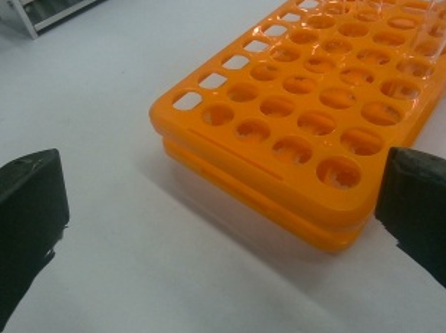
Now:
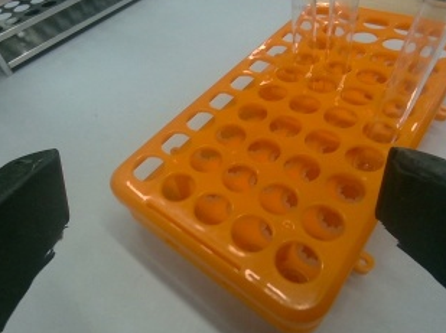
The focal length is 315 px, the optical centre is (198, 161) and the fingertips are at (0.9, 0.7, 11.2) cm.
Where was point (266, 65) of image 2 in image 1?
[297, 15]
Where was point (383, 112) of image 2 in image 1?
[416, 51]
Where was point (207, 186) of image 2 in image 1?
[245, 114]
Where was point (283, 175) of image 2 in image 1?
[320, 103]
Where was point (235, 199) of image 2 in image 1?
[274, 124]
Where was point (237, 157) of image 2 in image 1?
[273, 90]
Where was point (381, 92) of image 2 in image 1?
[413, 36]
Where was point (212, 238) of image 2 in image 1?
[253, 155]
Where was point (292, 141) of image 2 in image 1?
[326, 77]
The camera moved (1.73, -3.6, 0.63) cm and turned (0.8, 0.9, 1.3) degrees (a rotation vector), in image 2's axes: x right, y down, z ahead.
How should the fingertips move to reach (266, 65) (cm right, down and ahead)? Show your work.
Match in image 1: (297, 15)
Lens distortion: small
With the camera's turn undone = (297, 15) rotated by (-0.8, -0.9, -1.3) degrees = (288, 19)
Disparity in y = 19 - 65 = -46 px
Pixels from centre = 19 - 161 = -142 px
Depth = (focal length * move down - pixels from centre * move ahead) / disparity = (315 * (-3.6) - (-142) * 0.63) / (-46) = (-1134 - (-89.46)) / (-46) = -1044.54 / (-46) = 22.7 cm
Right of the camera = (x - centre x) * depth / focal length = (266 - 198) * 22.7 / 315 = 4.9 cm
Down from the camera = (y - centre y) * depth / focal length = (65 - 161) * 22.7 / 315 = -6.9 cm
From the fingertips = (right, down, depth) - fingertips = (4.9, -6.9, 22.7) - (0.9, 0.7, 11.2) = (4.0, -7.6, 11.5) cm
Would closing now pinch that exact spot? no
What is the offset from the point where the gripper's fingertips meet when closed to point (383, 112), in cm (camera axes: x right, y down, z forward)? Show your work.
Match in image 1: (416, 51)
Lens distortion: small
With the camera's turn undone = (416, 51) rotated by (-0.8, -0.9, -1.3) degrees = (405, 52)
Disparity in y = 52 - 112 = -60 px
Pixels from centre = 52 - 161 = -109 px
Depth = (focal length * move down - pixels from centre * move ahead) / disparity = (315 * (-3.6) - (-109) * 0.63) / (-60) = (-1134 - (-68.67)) / (-60) = -1065.33 / (-60) = 17.8 cm
Right of the camera = (x - centre x) * depth / focal length = (383 - 198) * 17.8 / 315 = 10.5 cm
Down from the camera = (y - centre y) * depth / focal length = (112 - 161) * 17.8 / 315 = -2.8 cm
From the fingertips = (right, down, depth) - fingertips = (10.5, -2.8, 17.8) - (0.9, 0.7, 11.2) = (9.6, -3.5, 6.6) cm
Would closing now pinch that exact spot? no
